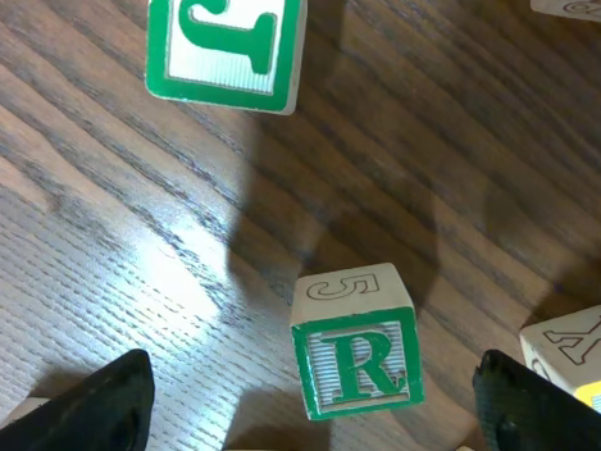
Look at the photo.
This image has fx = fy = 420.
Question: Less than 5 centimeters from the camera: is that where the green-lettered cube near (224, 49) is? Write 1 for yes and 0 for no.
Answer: 0

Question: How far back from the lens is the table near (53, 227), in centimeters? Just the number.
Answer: 12.8

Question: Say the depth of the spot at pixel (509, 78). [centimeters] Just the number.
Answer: 11.1

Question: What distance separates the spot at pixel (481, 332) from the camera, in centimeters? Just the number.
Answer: 13.0

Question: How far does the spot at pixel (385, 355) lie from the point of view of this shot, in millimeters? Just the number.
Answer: 99

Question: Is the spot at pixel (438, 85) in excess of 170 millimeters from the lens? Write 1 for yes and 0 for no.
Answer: 0

